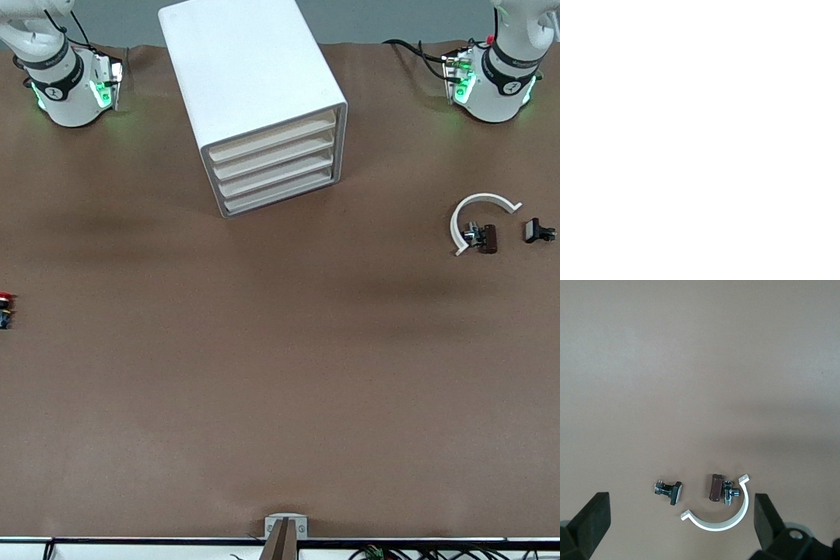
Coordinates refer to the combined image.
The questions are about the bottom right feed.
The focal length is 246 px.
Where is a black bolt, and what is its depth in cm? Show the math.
Location: (669, 491)
Opposite edges: (654, 492), (680, 493)
Span in the image = sqrt((680 - 654)^2 + (493 - 492)^2) = 26 px
Physical span ≈ 6.4 cm
Distance from the camera = focal length * physical span / span in the image = 246 * 6.4 / 26 = 60.6 cm
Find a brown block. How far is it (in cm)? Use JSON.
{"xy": [714, 488], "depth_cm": 60.1}
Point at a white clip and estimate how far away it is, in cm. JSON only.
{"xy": [714, 526], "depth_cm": 62.1}
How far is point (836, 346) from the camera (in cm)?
57.1
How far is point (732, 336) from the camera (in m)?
0.567
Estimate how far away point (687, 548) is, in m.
0.646
